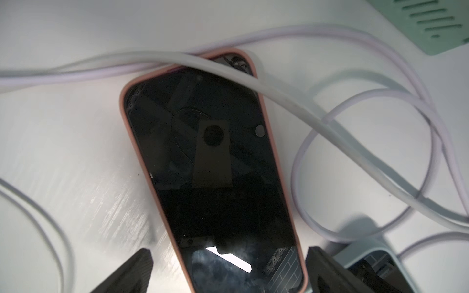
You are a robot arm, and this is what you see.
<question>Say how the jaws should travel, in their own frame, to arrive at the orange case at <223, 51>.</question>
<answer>4 millimetres to the left / 95 millimetres up / 44 millimetres forward</answer>
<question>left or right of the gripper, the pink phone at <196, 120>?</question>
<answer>left</answer>
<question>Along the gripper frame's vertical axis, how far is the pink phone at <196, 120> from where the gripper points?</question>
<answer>61 millimetres up</answer>
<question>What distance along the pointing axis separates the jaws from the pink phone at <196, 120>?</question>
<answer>roughly 30 millimetres</answer>
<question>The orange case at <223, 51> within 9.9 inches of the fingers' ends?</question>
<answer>yes</answer>
